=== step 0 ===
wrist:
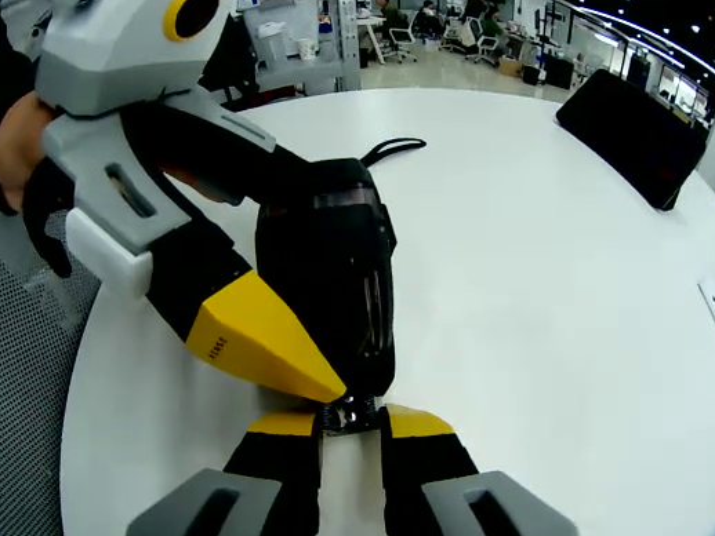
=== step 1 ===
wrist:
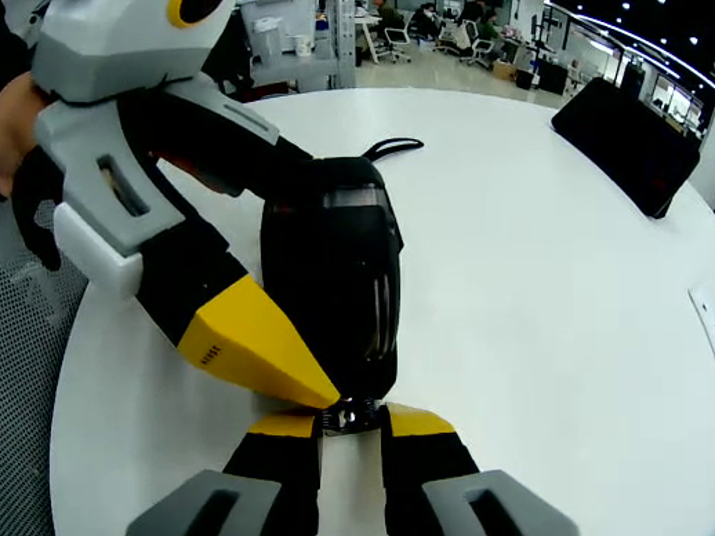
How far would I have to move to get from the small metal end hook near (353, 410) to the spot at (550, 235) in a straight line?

The distance is about 0.194 m.

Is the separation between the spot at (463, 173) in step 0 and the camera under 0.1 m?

nope

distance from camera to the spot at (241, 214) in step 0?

Approximately 0.219 m.

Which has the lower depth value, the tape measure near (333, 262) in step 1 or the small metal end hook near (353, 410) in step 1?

The tape measure, it seems.

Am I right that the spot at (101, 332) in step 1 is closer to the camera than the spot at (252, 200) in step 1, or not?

yep

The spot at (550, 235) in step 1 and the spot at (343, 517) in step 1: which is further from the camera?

The spot at (550, 235) in step 1 is further away.

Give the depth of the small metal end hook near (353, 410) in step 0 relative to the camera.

Depth: 0.108 m.

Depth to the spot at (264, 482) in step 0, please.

Approximately 0.054 m.

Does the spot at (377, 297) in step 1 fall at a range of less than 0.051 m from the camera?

nope

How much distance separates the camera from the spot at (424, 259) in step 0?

The spot at (424, 259) in step 0 sits about 0.177 m away.

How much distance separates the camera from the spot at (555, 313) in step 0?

Somewhere near 0.145 m.

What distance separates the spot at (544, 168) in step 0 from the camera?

0.244 m, roughly.

